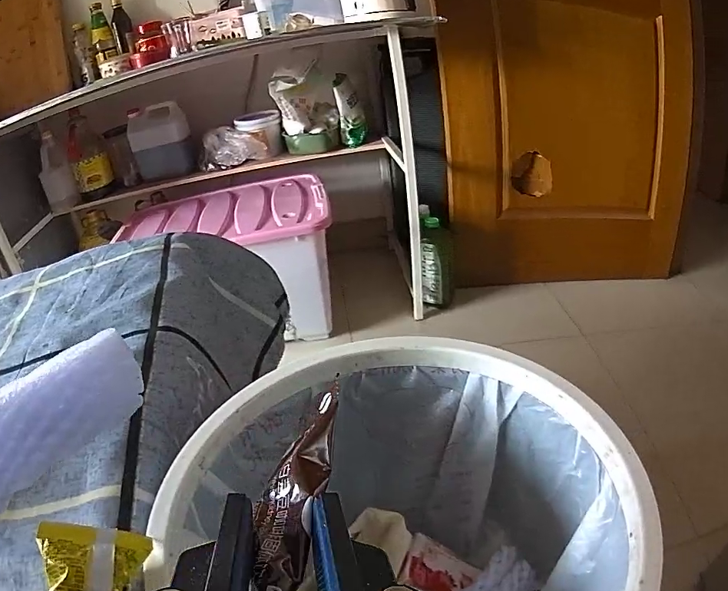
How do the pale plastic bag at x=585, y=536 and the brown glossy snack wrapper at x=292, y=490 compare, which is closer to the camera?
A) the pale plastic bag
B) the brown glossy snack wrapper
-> B)
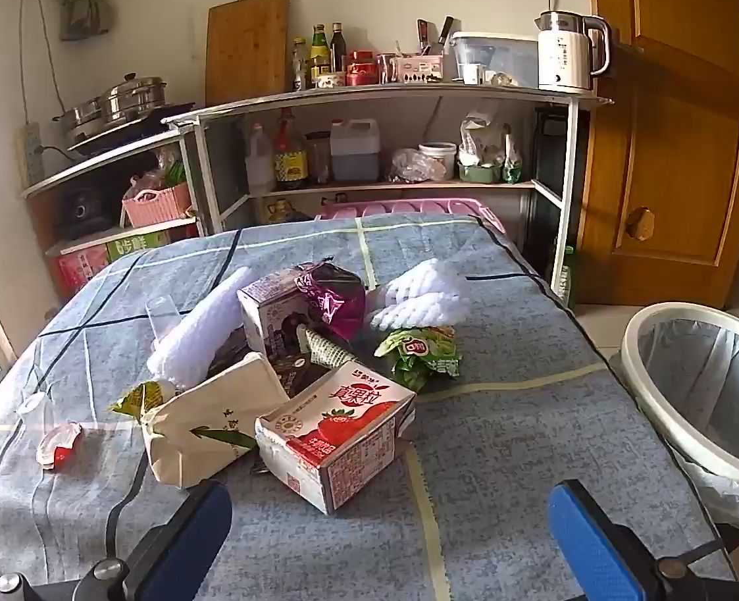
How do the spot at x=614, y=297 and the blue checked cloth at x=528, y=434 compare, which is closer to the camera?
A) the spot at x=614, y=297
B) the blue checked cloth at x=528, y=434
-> B)
